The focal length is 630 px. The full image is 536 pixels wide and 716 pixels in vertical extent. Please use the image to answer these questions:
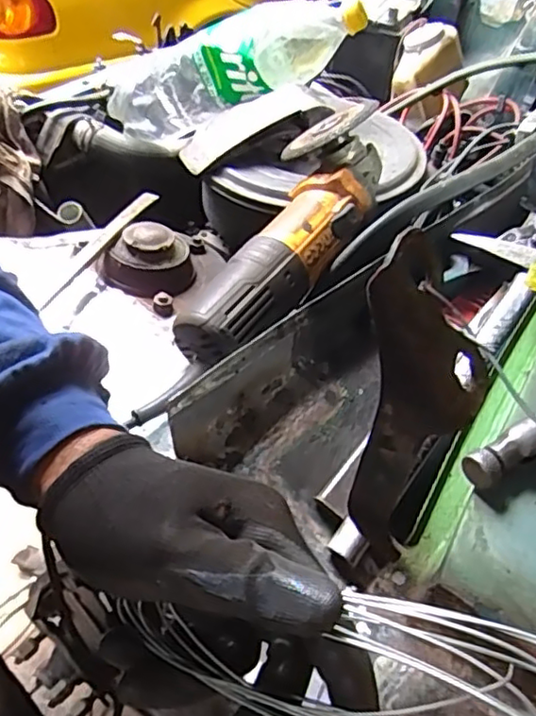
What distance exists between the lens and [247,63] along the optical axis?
689 millimetres

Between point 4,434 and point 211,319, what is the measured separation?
6.65 inches

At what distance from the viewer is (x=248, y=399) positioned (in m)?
0.435

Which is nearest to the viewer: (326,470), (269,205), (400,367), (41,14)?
(400,367)

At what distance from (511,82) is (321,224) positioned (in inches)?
34.92

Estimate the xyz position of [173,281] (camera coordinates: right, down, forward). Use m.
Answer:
(-0.075, -0.060, 0.497)

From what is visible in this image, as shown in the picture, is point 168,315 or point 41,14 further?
point 41,14

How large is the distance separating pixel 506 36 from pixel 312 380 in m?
1.179

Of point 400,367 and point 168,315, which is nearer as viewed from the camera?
point 400,367

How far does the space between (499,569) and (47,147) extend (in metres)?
0.748

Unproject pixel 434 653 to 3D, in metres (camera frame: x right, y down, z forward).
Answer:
(0.072, 0.128, 0.270)

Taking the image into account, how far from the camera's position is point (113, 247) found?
0.507 m

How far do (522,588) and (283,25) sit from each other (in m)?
0.664

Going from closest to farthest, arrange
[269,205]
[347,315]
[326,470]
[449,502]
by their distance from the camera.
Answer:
[449,502], [326,470], [347,315], [269,205]

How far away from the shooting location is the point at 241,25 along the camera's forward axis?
723 millimetres

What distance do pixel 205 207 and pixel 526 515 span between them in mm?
484

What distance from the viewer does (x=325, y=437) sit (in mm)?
439

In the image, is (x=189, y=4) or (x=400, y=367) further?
(x=189, y=4)

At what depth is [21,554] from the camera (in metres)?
1.436

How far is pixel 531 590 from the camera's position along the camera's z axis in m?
0.252

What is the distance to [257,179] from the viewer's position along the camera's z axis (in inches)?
24.09

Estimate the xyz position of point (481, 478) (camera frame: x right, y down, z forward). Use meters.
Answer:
(0.096, 0.054, 0.278)

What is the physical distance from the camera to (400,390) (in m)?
0.235
